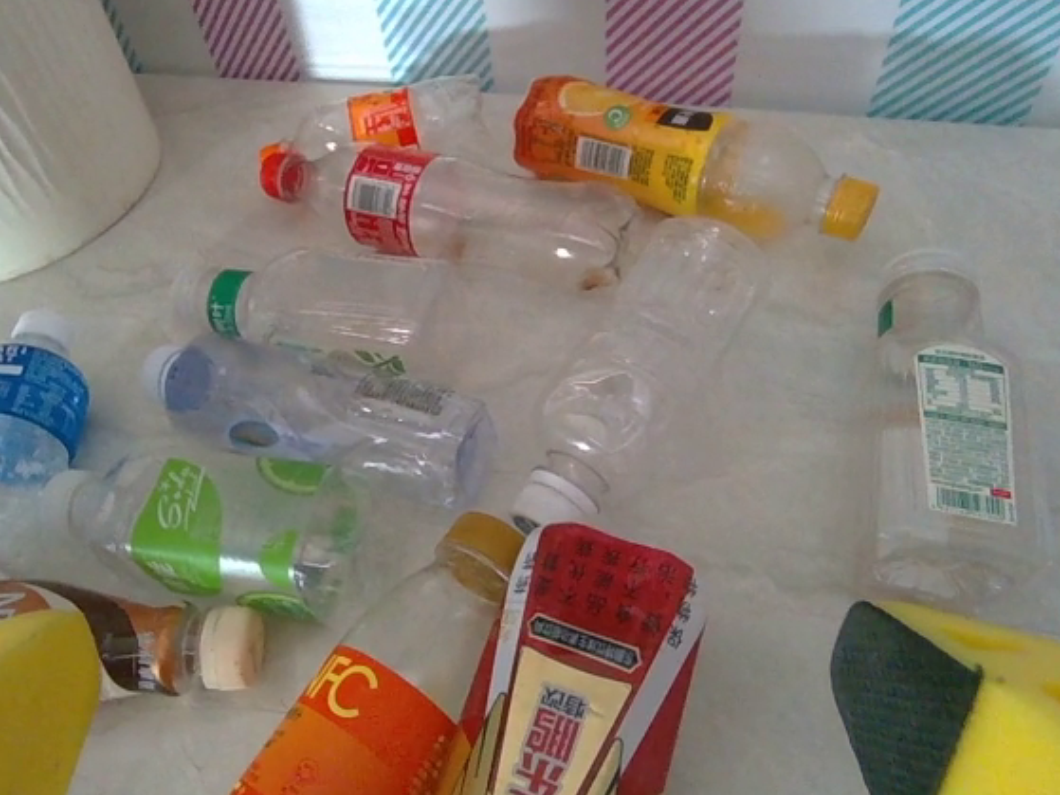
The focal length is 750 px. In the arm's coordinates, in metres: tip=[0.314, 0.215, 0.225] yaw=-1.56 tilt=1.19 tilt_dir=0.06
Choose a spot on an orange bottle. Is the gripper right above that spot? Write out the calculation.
Orange bottle: at (349, 742)
Spot straight below the gripper: below the image
Offset right in the image ≈ -0.059 m
Offset up in the image ≈ 0.031 m
Image right, in the arm's axes = (cos(yaw), sin(yaw)) = (cos(-1.56), sin(-1.56)) = (0.011, -1.000)
Image up, in the arm's axes = (-sin(yaw), cos(yaw)) = (1.000, 0.011)
Move = offset right · image right + offset up · image up = -0.059 · (0.011, -1.000) + 0.031 · (1.000, 0.011) = (0.030, 0.059) m
Goal = tip + move = (0.314, 0.215) + (0.030, 0.059) = (0.344, 0.274) m
Distance to move = √(0.030² + 0.059²) = 0.066 m
Lined up (within 0.02 m)? 0.066 ≥ 0.02, so no
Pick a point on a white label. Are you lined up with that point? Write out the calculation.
White label: at (941, 439)
Spot straight below the gripper: below the image
Offset right in the image ≈ 0.153 m
Offset up in the image ≈ 0.121 m
Image right, in the arm's axes = (cos(yaw), sin(yaw)) = (cos(-1.56), sin(-1.56)) = (0.011, -1.000)
Image up, in the arm's axes = (-sin(yaw), cos(yaw)) = (1.000, 0.011)
Move = offset right · image right + offset up · image up = 0.153 · (0.011, -1.000) + 0.121 · (1.000, 0.011) = (0.123, -0.152) m
Goal = tip + move = (0.314, 0.215) + (0.123, -0.152) = (0.437, 0.063) m
Distance to move = √(0.123² + (-0.152)²) = 0.196 m
Lined up (within 0.02 m)? 0.196 ≥ 0.02, so no
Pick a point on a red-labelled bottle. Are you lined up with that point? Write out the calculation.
Red-labelled bottle: at (397, 202)
Spot straight below the gripper: below the image
Offset right in the image ≈ -0.056 m
Offset up in the image ≈ 0.308 m
Image right, in the arm's axes = (cos(yaw), sin(yaw)) = (cos(-1.56), sin(-1.56)) = (0.011, -1.000)
Image up, in the arm's axes = (-sin(yaw), cos(yaw)) = (1.000, 0.011)
Move = offset right · image right + offset up · image up = -0.056 · (0.011, -1.000) + 0.308 · (1.000, 0.011) = (0.307, 0.059) m
Goal = tip + move = (0.314, 0.215) + (0.307, 0.059) = (0.621, 0.274) m
Distance to move = √(0.307² + 0.059²) = 0.313 m
Lined up (within 0.02 m)? 0.313 ≥ 0.02, so no
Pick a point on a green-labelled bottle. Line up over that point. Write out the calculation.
Green-labelled bottle: at (217, 524)
Spot straight below the gripper: below the image
Offset right in the image ≈ -0.120 m
Offset up in the image ≈ 0.113 m
Image right, in the arm's axes = (cos(yaw), sin(yaw)) = (cos(-1.56), sin(-1.56)) = (0.011, -1.000)
Image up, in the arm's axes = (-sin(yaw), cos(yaw)) = (1.000, 0.011)
Move = offset right · image right + offset up · image up = -0.120 · (0.011, -1.000) + 0.113 · (1.000, 0.011) = (0.112, 0.121) m
Goal = tip + move = (0.314, 0.215) + (0.112, 0.121) = (0.426, 0.336) m
Distance to move = √(0.112² + 0.121²) = 0.165 m
Lined up before the move (within 0.02 m)? 0.165 ≥ 0.02, so no
